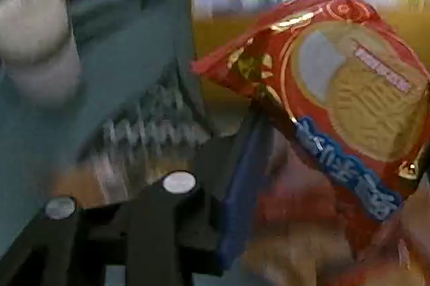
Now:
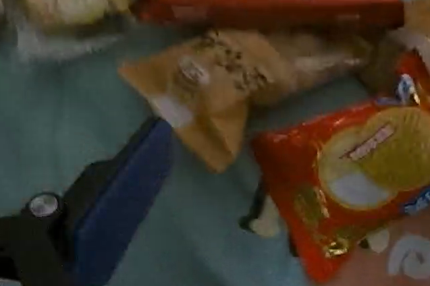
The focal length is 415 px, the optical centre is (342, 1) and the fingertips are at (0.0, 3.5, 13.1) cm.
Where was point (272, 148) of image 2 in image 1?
out of view
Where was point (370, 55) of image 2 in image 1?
[381, 232]
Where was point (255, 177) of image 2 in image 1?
out of view
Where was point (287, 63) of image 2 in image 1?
[336, 243]
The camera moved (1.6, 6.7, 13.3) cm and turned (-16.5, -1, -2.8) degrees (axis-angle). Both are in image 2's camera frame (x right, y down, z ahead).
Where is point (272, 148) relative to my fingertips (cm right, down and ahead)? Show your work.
Match in image 1: out of view, so can't triangulate
Depth ≈ 14.9 cm
Right of the camera ≈ -2.6 cm
Down from the camera ≈ 5.6 cm
Offset = (right, down, depth) − fingertips = (-2.6, 5.6, 14.9) − (0.0, 3.5, 13.1) = (-2.6, 2.1, 1.8) cm
Would closing now pinch that exact spot? no
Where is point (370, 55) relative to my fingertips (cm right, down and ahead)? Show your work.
Match in image 1: (381, 232)
Lens distortion: too large to triangulate
Depth ≈ 17.9 cm
Right of the camera = (x − centre x) × depth / focal length = (370 − 342) × 17.9 / 415 = 1.2 cm
Down from the camera = (y − centre y) × depth / focal length = (55 − 1) × 17.9 / 415 = 2.3 cm
Offset = (right, down, depth) − fingertips = (1.2, 2.3, 17.9) − (0.0, 3.5, 13.1) = (1.2, -1.2, 4.8) cm
Would closing now pinch that exact spot? no
